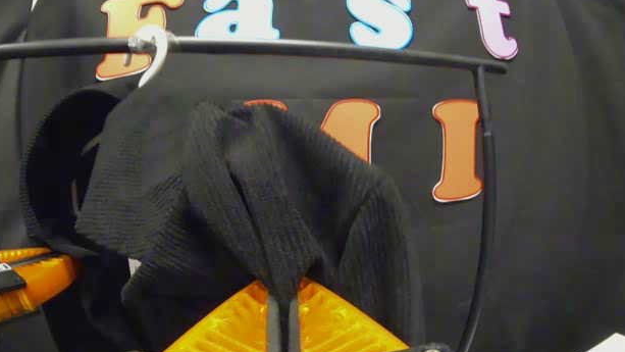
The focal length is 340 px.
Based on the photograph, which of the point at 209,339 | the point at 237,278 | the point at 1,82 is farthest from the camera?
the point at 1,82

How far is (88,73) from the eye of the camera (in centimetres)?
76.2

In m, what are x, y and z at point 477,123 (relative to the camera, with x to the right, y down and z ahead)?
(0.485, -0.149, 0.854)

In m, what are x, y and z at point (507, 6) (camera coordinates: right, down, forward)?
(0.731, -0.632, 0.868)

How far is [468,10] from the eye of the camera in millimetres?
855

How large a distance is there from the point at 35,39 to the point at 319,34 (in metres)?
0.99

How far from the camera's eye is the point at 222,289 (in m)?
0.14

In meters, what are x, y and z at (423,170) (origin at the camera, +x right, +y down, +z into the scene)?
(0.299, -0.007, 0.845)

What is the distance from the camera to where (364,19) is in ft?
2.69

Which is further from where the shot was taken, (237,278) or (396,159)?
(396,159)

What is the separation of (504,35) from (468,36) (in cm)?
16.6

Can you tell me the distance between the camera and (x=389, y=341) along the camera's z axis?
0.09 m

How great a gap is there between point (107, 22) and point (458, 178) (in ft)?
3.88

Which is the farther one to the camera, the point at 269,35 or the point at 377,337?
the point at 269,35

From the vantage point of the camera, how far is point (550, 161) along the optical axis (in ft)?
2.96

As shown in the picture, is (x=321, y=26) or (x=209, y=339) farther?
(x=321, y=26)

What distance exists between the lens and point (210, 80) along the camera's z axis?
78.5 centimetres

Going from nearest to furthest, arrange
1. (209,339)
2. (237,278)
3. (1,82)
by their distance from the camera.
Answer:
(209,339) < (237,278) < (1,82)

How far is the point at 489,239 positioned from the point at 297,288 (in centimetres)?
36.3

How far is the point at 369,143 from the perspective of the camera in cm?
80.9

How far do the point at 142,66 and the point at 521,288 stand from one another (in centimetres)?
146.1

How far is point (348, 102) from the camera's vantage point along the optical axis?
79.7 cm

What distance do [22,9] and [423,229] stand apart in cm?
157.4
